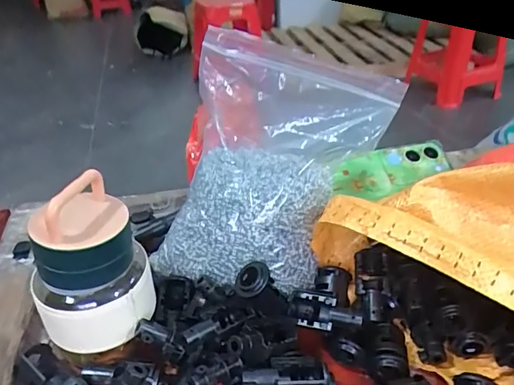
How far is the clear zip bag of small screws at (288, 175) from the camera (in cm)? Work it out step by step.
Edge pixels: (293, 48), (221, 285)
Actual size ≈ 19.5 cm
Size in pixels = √((293 - 221)² + (285 - 48)²) = 248 px
Focal length ≈ 440 px
Depth = focal length × actual size / size in pixels = 440 × 19.5 / 248 = 34.6 cm
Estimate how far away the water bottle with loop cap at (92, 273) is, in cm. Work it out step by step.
Edge pixels: (59, 192), (121, 345)
Actual size ≈ 11.1 cm
Size in pixels = √((121 - 59)² + (345 - 192)²) = 165 px
Depth = focal length × actual size / size in pixels = 440 × 11.1 / 165 = 29.6 cm
